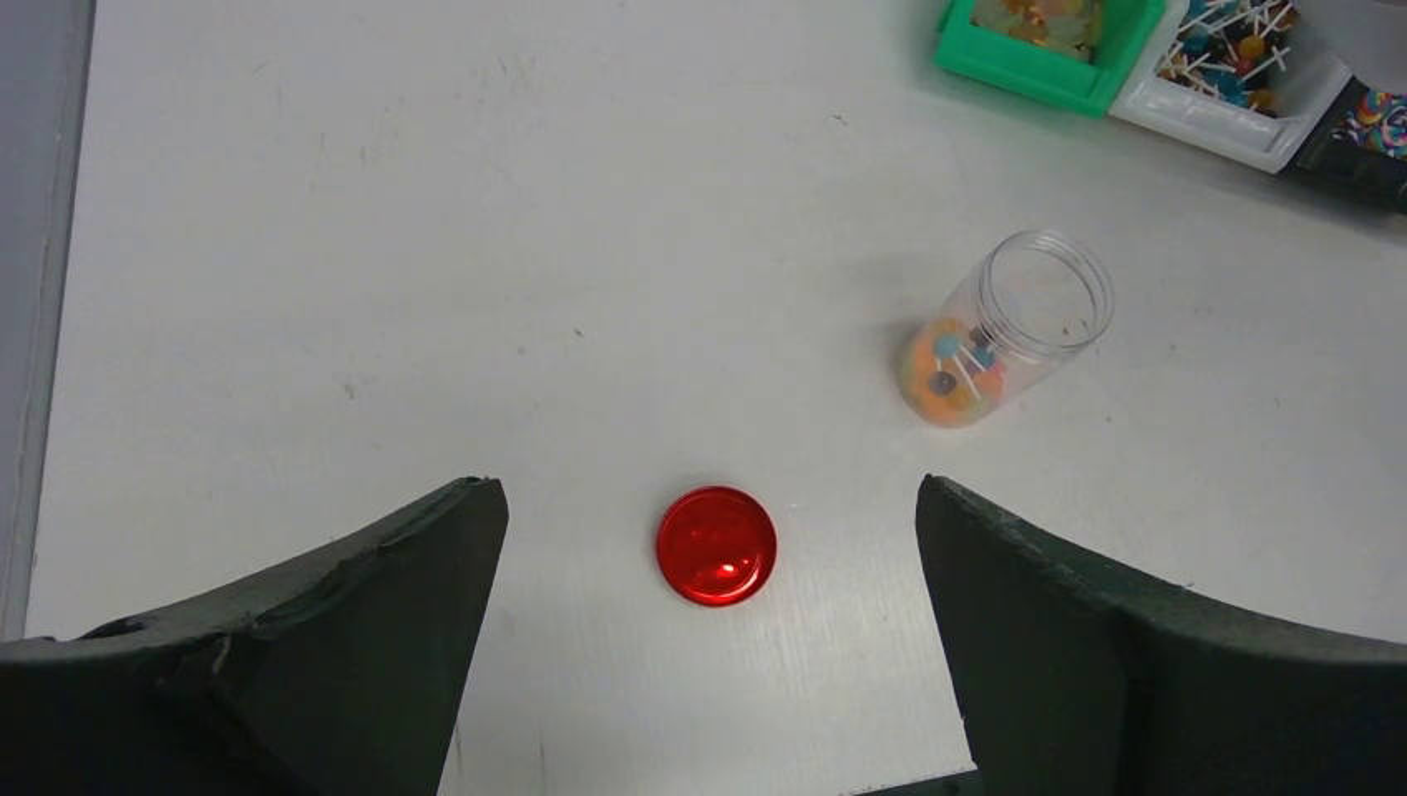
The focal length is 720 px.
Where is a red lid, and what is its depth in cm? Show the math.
Pixel: (715, 543)
Opposite edges: (716, 486), (716, 606)
Span in the image = 606 − 486 = 120 px
Actual span ≈ 6.4 cm
Depth = focal length × actual span ÷ span in the image = 720 × 6.4 ÷ 120 = 38.4 cm
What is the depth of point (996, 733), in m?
0.107
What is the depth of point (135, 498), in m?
0.383
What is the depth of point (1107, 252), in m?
0.483
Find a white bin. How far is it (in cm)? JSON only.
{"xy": [1258, 140], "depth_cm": 47.2}
